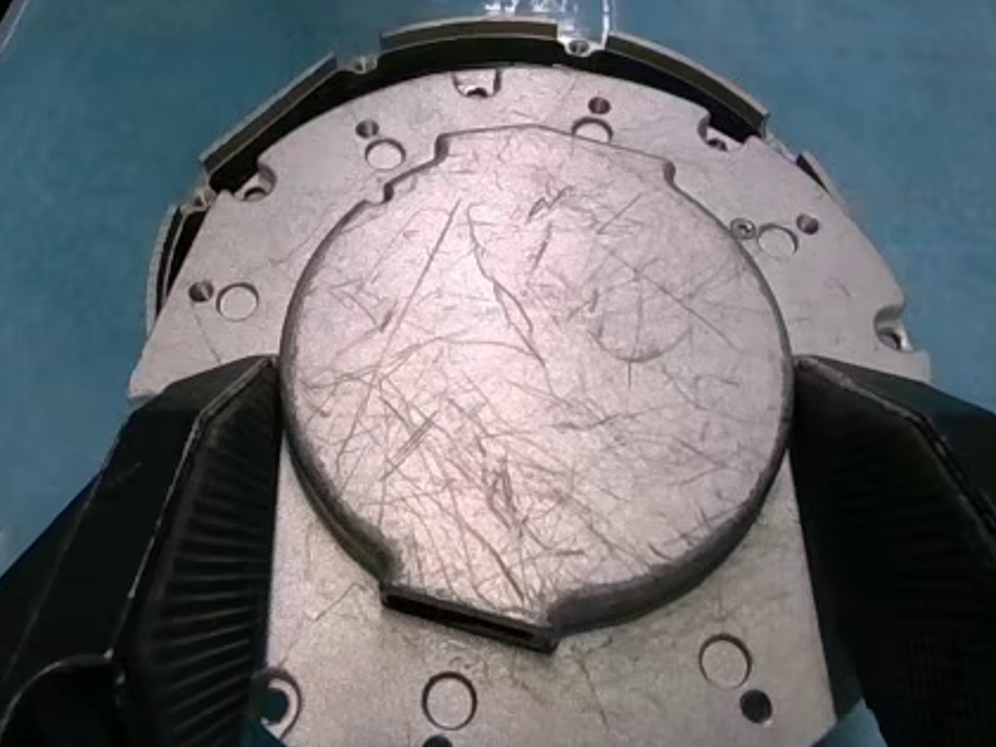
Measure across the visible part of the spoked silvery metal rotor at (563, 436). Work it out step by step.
True size ≈ 7.1 cm
Edges: (152, 328), (789, 496)
Size in pixels = √((789 − 152)² + (496 − 328)²) = 659 px
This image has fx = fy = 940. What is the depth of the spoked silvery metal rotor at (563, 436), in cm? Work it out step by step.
Depth = focal length × true size ÷ size in pixels = 940 × 7.1 ÷ 659 = 10.1 cm
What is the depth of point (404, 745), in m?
0.083
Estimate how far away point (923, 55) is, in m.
0.195
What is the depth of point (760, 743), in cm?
8.3
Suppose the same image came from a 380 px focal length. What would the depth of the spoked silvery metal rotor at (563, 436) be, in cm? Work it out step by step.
Depth = focal length × true size ÷ size in pixels = 380 × 7.1 ÷ 659 = 4.1 cm
